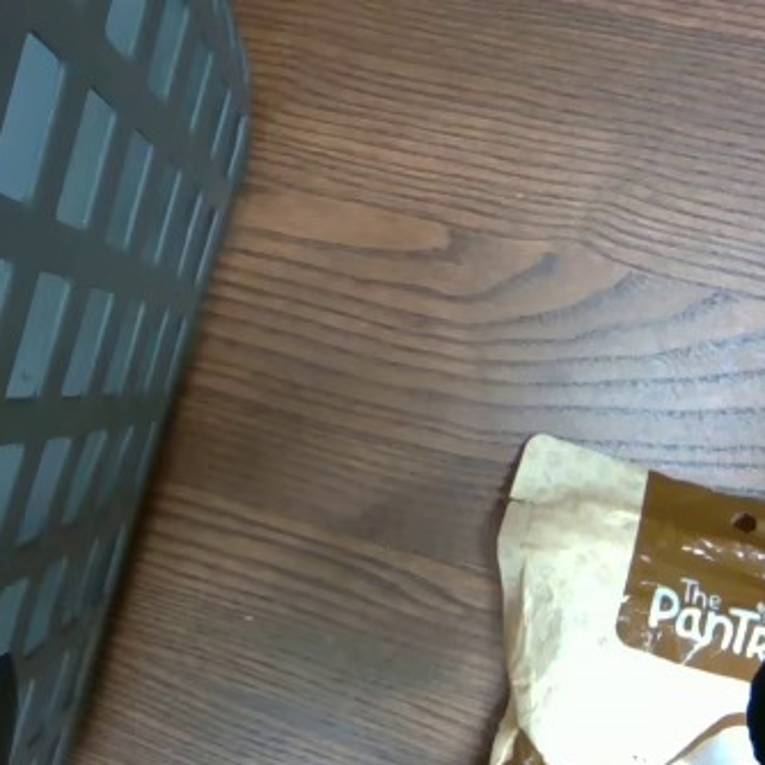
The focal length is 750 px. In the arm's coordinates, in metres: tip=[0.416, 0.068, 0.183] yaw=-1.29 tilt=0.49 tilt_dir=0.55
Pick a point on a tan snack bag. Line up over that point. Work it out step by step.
Tan snack bag: at (663, 571)
Going straight down, the gripper lands at: (424, 514)
Gap right in the image ≈ 0.078 m
Gap up in the image ≈ -0.013 m
Image right, in the arm's axes = (cos(yaw), sin(yaw)) = (cos(-1.29), sin(-1.29)) = (0.277, -0.961)
Image up, in the arm's axes = (-sin(yaw), cos(yaw)) = (0.961, 0.277)
Move = gap right * image right + gap up * image up = 0.078 * (0.277, -0.961) + (-0.013) * (0.961, 0.277) = (0.009, -0.079) m
Goal = tip + move = (0.416, 0.068) + (0.009, -0.079) = (0.425, -0.011) m
Distance to move = sqrt(0.009^2 + (-0.079)^2) = 0.080 m
Lined up before the move (within 0.02 m)? 0.080 >= 0.02, so no
